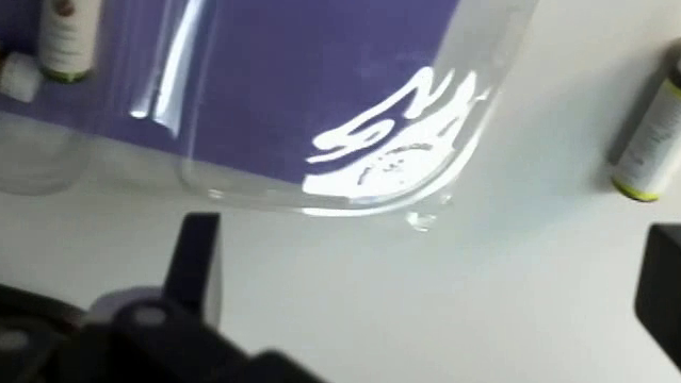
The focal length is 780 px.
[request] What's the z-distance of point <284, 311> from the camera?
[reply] Approximately 47.0 cm
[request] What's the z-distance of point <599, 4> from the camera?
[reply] Approximately 33.7 cm
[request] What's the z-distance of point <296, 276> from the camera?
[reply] Approximately 44.9 cm
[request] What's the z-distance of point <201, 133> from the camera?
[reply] Approximately 38.5 cm
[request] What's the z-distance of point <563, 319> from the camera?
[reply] Approximately 46.6 cm
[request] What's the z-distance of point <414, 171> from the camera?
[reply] Approximately 39.8 cm
